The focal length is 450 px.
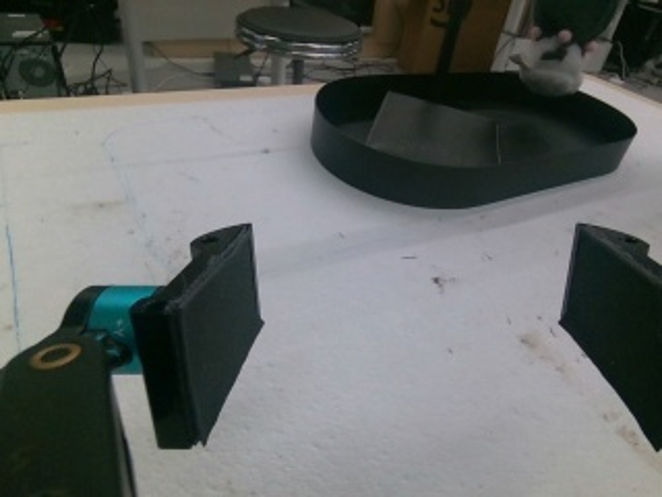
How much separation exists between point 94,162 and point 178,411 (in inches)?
9.51

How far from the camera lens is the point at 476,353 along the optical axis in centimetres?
18.7

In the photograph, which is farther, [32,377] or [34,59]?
[34,59]

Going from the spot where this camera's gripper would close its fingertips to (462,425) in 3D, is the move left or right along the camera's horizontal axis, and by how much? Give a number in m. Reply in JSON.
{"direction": "right", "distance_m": 0.027}

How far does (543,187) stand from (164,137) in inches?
10.48

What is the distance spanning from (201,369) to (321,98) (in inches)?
11.12

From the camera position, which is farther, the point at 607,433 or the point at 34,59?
the point at 34,59

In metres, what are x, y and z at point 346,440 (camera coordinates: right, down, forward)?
(0.006, 0.065, 0.152)

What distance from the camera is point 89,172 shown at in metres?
0.266

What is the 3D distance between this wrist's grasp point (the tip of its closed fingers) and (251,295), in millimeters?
40

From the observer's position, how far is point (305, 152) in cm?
31.7

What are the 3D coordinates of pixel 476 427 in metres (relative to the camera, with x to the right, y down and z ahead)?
(0.053, 0.065, 0.159)

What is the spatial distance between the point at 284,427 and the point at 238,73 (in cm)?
217.6

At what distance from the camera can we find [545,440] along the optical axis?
6.20 inches

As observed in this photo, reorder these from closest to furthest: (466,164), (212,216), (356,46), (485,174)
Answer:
(212,216)
(485,174)
(466,164)
(356,46)

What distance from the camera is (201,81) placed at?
205.5cm

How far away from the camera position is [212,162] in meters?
0.291

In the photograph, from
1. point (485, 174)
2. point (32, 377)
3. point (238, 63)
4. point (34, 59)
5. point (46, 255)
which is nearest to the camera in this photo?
point (32, 377)

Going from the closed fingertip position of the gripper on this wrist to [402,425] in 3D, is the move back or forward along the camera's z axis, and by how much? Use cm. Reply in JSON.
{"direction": "forward", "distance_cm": 4.6}

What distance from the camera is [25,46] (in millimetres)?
1305

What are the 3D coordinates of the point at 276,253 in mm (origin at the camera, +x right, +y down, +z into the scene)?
(-27, 3, 226)

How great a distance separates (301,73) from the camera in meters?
1.187

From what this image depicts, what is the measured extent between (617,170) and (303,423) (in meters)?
0.358

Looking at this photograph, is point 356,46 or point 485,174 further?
point 356,46

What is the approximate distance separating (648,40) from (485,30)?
189.8cm

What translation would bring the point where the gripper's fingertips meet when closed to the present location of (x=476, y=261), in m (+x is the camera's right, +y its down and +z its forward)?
(0.059, 0.001, 0.126)

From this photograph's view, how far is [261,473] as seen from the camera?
0.463 ft
